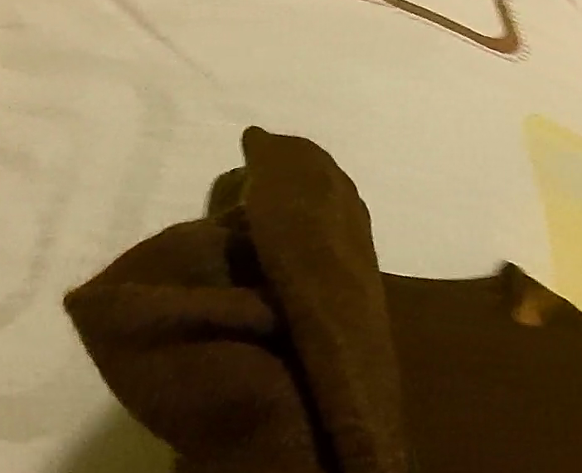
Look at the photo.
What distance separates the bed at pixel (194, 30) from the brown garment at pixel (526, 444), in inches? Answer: Approximately 13.0 inches.
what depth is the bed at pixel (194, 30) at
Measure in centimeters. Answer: Somewhere near 33.0 centimeters.
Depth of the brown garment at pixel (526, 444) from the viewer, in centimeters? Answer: 22.1 centimeters, roughly.
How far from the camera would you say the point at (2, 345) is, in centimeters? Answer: It's roughly 19.8 centimeters from the lens.
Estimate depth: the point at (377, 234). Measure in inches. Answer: Somewhere near 10.9 inches.
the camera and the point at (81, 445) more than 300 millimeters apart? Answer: No
